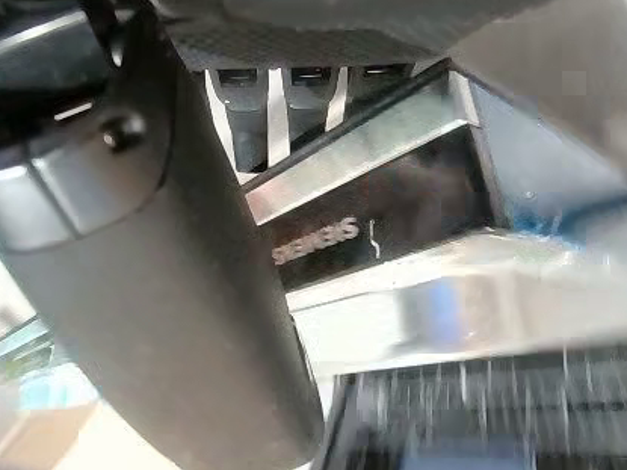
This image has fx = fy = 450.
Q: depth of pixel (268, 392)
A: 8.3 cm from the camera.
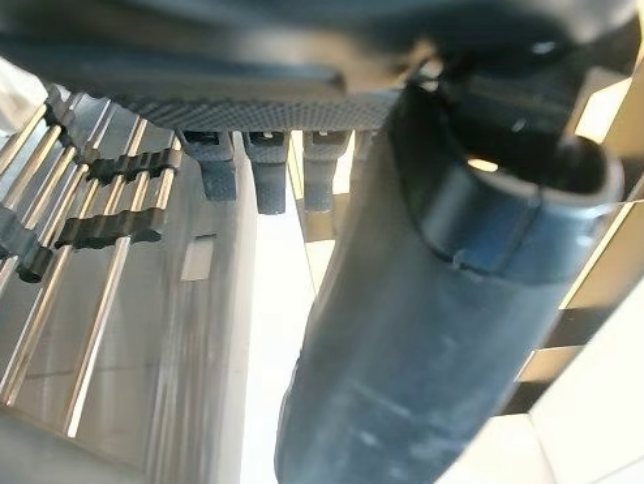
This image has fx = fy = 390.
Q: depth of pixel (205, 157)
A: 13.7 cm from the camera.
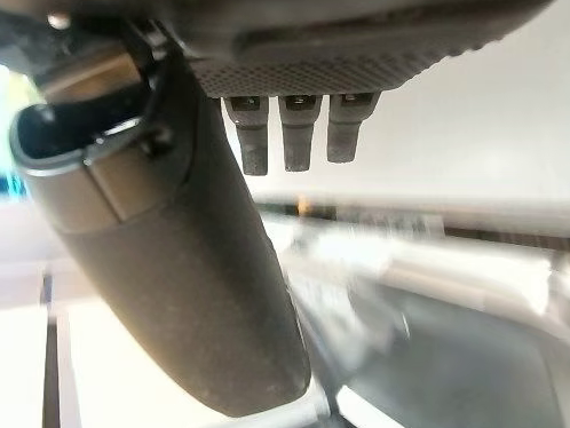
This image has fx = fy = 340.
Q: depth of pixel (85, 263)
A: 6.5 cm from the camera.
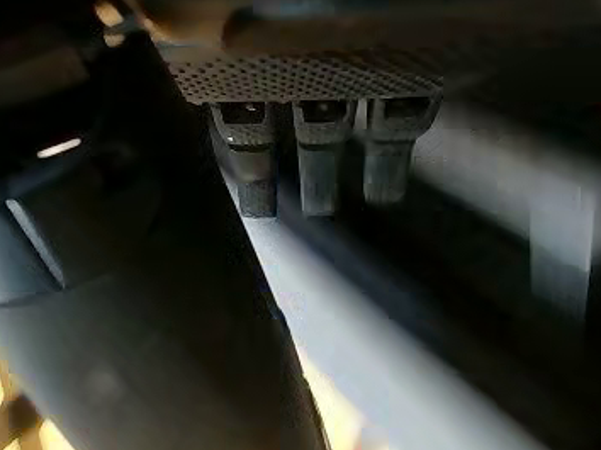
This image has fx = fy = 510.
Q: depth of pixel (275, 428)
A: 7.7 cm from the camera.
